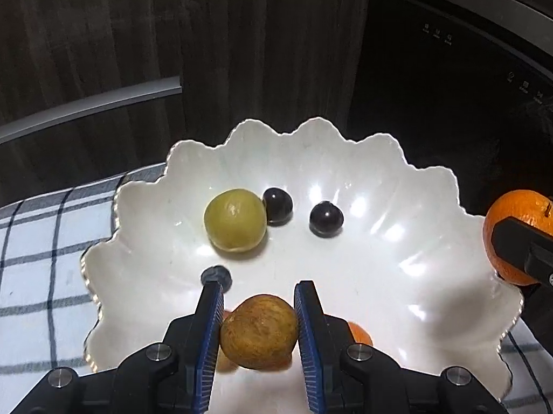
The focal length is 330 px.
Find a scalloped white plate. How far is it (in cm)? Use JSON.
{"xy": [407, 268], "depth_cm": 24.8}
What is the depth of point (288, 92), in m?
0.739
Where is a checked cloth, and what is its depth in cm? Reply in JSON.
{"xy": [2, 310], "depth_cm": 21.3}
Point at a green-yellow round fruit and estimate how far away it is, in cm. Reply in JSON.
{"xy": [236, 220], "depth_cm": 23.5}
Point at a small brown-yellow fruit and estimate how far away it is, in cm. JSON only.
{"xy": [260, 334], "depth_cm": 9.9}
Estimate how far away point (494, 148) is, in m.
0.431
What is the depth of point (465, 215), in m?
0.224
